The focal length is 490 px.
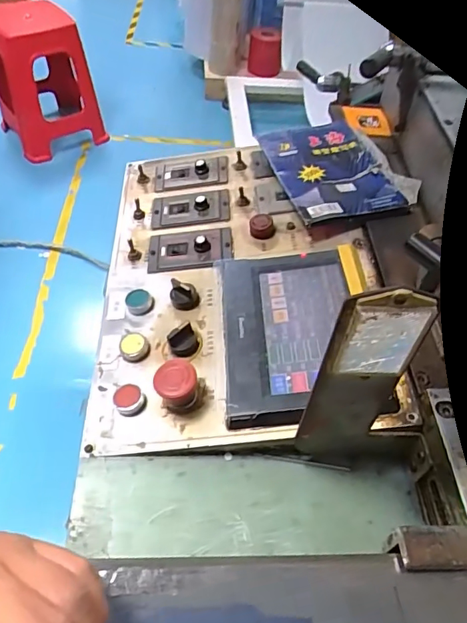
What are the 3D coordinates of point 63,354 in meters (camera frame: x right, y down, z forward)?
(-0.574, 0.145, 1.650)

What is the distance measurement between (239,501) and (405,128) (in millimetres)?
511

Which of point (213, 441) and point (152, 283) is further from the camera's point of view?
point (152, 283)

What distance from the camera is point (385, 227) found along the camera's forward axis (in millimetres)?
560

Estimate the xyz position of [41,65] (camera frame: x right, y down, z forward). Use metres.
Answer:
(-0.863, -1.103, 2.190)

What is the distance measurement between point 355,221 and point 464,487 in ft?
1.004

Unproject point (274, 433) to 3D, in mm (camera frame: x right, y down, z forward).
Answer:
(36, 107, 426)

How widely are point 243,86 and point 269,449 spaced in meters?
2.493

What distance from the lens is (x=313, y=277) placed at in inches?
20.67

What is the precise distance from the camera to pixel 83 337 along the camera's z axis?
1.728m

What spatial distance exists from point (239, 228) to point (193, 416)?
245 millimetres

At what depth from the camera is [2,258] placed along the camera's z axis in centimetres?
178.6

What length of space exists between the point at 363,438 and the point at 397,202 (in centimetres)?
29.7

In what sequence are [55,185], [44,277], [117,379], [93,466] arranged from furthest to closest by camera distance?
[55,185] > [44,277] > [117,379] > [93,466]

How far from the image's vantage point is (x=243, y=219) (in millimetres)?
600

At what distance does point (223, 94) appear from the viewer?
2.682 m

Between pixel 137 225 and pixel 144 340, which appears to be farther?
pixel 137 225

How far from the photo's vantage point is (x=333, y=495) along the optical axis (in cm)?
42.9

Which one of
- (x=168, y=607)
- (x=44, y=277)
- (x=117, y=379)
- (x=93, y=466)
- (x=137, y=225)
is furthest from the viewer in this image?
(x=44, y=277)

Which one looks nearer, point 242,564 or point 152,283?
point 242,564

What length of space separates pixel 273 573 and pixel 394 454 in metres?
0.232

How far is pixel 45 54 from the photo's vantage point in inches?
80.00

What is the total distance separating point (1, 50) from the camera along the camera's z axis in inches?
72.50
